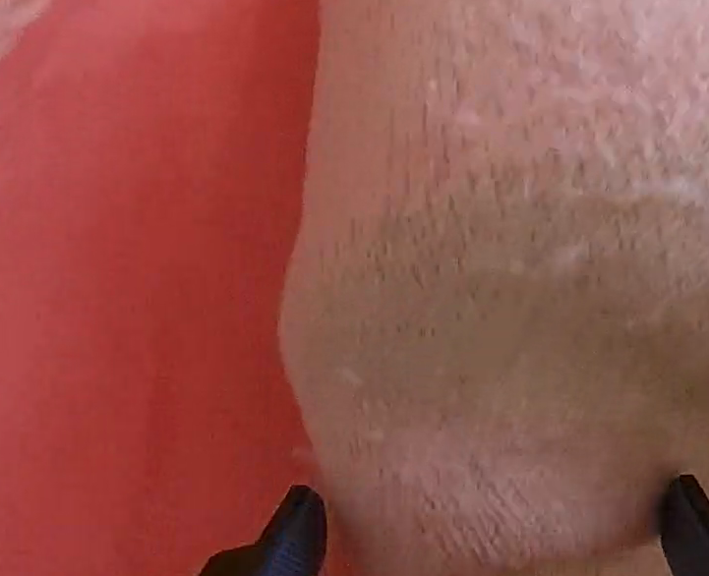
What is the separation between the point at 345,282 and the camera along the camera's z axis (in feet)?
0.359

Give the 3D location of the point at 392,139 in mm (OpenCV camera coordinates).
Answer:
(7, -29, 115)

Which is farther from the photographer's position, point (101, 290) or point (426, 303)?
point (101, 290)

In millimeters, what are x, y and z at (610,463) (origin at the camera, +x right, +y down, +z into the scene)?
(47, 33, 102)

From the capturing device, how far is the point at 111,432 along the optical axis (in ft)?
0.514

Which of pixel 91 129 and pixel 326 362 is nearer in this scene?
pixel 326 362

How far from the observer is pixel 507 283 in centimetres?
10.1

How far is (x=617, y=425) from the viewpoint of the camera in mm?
102

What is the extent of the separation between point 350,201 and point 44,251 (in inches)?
5.36

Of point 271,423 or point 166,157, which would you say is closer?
point 271,423

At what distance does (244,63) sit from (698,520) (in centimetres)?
22.4

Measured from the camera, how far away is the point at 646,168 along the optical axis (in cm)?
9.9

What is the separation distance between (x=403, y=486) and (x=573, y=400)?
35mm

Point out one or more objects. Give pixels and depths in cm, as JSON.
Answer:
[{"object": "pink blanket", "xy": [29, 320], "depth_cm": 18.0}, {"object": "fluffy white knit", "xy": [647, 241], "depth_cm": 9.6}]

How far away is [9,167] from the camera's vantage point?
222 millimetres

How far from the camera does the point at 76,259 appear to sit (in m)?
0.191

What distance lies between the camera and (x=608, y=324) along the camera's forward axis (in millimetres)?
99

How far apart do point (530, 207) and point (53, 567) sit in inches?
5.88
